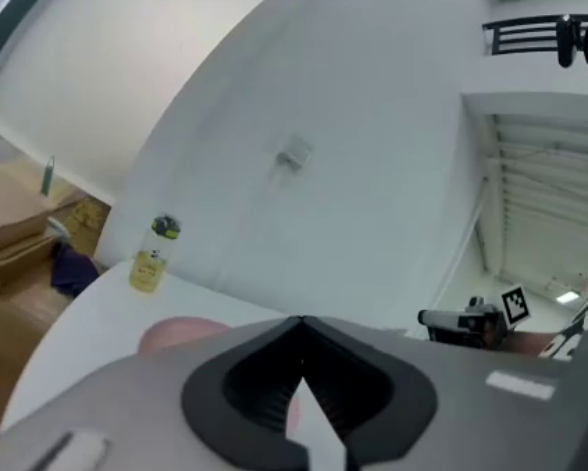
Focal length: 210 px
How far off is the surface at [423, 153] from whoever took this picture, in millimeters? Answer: 946 millimeters
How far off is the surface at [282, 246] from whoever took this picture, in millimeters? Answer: 722 millimeters
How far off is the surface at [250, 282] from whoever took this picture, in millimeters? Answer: 706 millimeters
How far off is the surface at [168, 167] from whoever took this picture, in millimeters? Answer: 466 millimeters
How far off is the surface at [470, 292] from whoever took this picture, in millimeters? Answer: 3061 millimeters
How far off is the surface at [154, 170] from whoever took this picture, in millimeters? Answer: 449 millimeters
